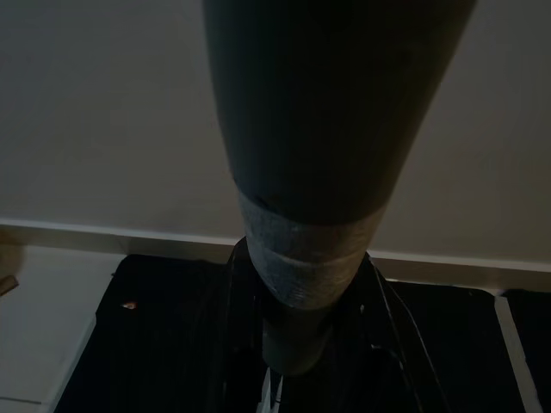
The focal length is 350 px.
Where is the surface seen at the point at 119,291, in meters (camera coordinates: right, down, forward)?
(-0.366, 0.197, 0.807)

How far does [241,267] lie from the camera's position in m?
0.072

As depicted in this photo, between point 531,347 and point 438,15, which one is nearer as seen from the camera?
point 438,15

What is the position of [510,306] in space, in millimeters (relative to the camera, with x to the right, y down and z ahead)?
(528, 229, 791)

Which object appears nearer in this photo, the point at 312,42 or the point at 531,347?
the point at 312,42

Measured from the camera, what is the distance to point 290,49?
0.047 m

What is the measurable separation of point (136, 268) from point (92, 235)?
128 mm

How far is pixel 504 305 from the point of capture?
793 mm

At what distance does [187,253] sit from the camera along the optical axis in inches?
33.78

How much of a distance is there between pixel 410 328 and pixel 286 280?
0.025m

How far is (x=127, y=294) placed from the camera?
0.804 metres

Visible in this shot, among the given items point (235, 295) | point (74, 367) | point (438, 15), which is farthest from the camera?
point (74, 367)

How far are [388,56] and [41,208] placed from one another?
93.9 centimetres

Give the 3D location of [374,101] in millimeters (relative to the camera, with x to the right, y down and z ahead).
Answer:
(14, -15, 50)

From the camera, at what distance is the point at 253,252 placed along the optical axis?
2.61 inches

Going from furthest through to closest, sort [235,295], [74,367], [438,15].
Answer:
[74,367] → [235,295] → [438,15]

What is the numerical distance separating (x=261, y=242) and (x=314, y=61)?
31 mm

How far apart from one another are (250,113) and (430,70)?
0.089ft

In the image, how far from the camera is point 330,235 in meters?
0.061

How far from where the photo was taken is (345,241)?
6.1cm

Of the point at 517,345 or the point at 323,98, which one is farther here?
the point at 517,345

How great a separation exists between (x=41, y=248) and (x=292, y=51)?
3.346ft

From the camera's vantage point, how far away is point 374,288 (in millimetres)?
70
